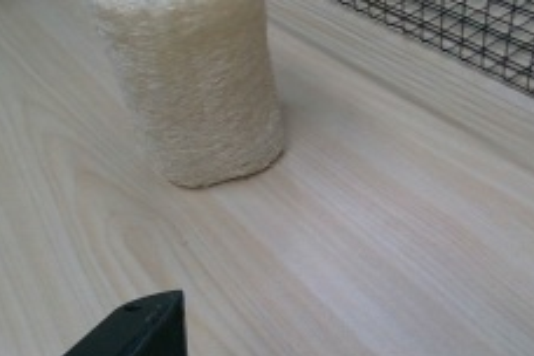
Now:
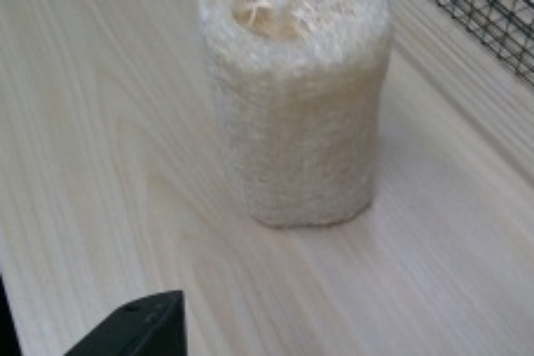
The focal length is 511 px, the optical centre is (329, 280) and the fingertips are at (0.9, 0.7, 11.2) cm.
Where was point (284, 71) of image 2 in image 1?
[158, 7]
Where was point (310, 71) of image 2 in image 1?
[182, 4]
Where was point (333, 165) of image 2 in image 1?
[234, 109]
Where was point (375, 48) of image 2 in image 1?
out of view
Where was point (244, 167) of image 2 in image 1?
[153, 127]
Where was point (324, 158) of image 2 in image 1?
[222, 101]
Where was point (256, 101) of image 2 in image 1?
[142, 46]
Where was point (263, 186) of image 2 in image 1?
[173, 142]
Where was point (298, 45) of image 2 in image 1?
out of view
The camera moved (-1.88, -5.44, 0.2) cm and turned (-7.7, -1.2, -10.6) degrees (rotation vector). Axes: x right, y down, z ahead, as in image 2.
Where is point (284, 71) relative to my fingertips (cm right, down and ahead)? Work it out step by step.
In image 1: (158, 7)
Lens distortion: small
Corrected for the turn = (158, 7) rotated by (7.7, 1.2, 10.6) degrees = (219, -116)
Disparity in y = -116 - 71 = -187 px
Pixels from centre = -116 - 280 = -396 px
Depth = (focal length * move down - pixels from centre * move ahead) / disparity = (511 * (-5.44) - (-396) * 0.2) / (-187) = (-2779.84 - (-79.2)) / (-187) = -2700.64 / (-187) = 14.4 cm
Right of the camera = (x - centre x) * depth / focal length = (284 - 329) * 14.4 / 511 = -1.3 cm
Down from the camera = (y - centre y) * depth / focal length = (71 - 280) * 14.4 / 511 = -5.9 cm
From the fingertips = (right, down, depth) - fingertips = (-1.3, -5.9, 14.4) - (0.9, 0.7, 11.2) = (-2.2, -6.6, 3.2) cm
Would closing now pinch that exact spot? no
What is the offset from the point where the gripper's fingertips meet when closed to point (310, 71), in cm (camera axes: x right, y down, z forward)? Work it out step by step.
In image 1: (182, 4)
Lens distortion: small
Corrected for the turn = (182, 4) rotated by (7.7, 1.2, 10.6) degrees = (245, -115)
Disparity in y = -115 - 71 = -186 px
Pixels from centre = -115 - 280 = -395 px
Depth = (focal length * move down - pixels from centre * move ahead) / disparity = (511 * (-5.44) - (-395) * 0.2) / (-186) = (-2779.84 - (-79)) / (-186) = -2700.84 / (-186) = 14.5 cm
Right of the camera = (x - centre x) * depth / focal length = (310 - 329) * 14.5 / 511 = -0.5 cm
Down from the camera = (y - centre y) * depth / focal length = (71 - 280) * 14.5 / 511 = -5.9 cm
From the fingertips = (right, down, depth) - fingertips = (-0.5, -5.9, 14.5) - (0.9, 0.7, 11.2) = (-1.4, -6.6, 3.3) cm
Would closing now pinch that exact spot? no
